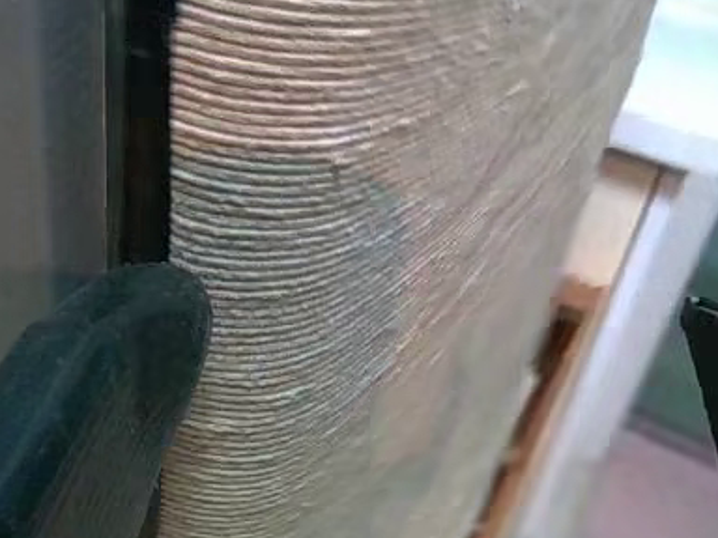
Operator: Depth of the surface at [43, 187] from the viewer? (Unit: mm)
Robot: Approximately 100 millimetres.
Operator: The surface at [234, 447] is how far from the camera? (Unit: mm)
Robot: Approximately 117 millimetres.
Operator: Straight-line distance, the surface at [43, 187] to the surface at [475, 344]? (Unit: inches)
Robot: Approximately 5.7 inches.
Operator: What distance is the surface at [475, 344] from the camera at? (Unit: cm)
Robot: Approximately 21.8 centimetres.
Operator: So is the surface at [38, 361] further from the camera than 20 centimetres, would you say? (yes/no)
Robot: No.
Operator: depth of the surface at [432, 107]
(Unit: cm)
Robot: Approximately 11.4 centimetres.
